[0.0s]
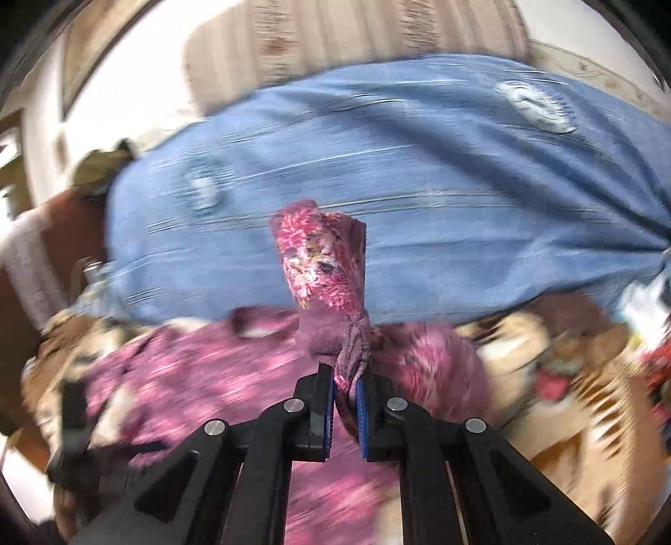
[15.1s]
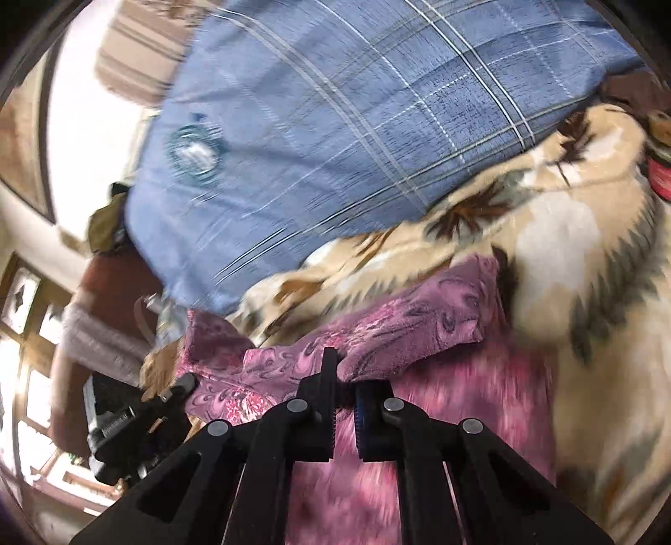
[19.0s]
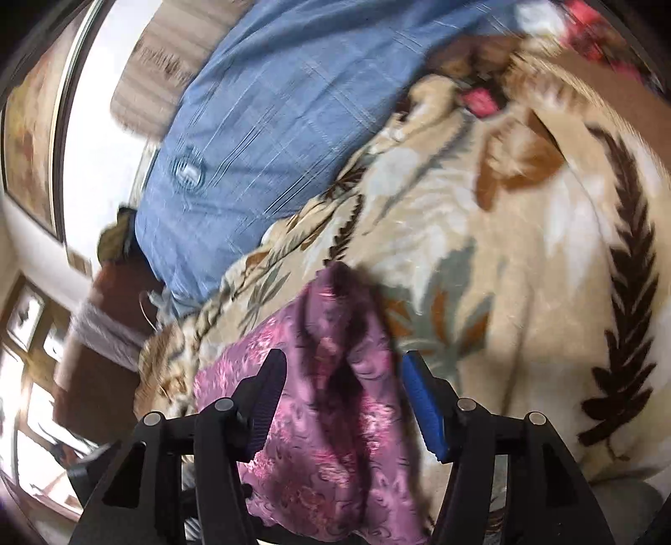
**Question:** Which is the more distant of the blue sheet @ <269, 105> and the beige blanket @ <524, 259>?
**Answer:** The blue sheet.

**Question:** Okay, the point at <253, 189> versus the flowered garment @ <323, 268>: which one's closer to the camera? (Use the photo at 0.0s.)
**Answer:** The flowered garment @ <323, 268>.

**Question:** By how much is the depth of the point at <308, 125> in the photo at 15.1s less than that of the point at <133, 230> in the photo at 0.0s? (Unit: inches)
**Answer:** 9.3 inches.

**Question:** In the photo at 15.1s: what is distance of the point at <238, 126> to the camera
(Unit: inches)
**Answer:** About 11.6 inches.

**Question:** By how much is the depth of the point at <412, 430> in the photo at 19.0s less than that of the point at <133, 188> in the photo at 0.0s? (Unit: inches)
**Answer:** 13.1 inches.

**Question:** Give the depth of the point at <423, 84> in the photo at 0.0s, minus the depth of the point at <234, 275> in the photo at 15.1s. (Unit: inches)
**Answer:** -10.0 inches.

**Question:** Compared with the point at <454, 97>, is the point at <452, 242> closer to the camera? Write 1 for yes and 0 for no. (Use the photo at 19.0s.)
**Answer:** 1

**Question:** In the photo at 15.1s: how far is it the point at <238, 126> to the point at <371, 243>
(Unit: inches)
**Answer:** About 10.0 inches.

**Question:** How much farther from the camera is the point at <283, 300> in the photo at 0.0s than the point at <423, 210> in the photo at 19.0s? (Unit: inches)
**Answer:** 7.7 inches.

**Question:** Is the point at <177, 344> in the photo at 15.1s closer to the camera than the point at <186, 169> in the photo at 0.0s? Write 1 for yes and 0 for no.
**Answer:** 0

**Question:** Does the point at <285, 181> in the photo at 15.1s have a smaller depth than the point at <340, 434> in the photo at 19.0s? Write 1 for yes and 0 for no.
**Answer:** 0

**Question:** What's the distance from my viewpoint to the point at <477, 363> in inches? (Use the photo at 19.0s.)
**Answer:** About 5.7 inches.

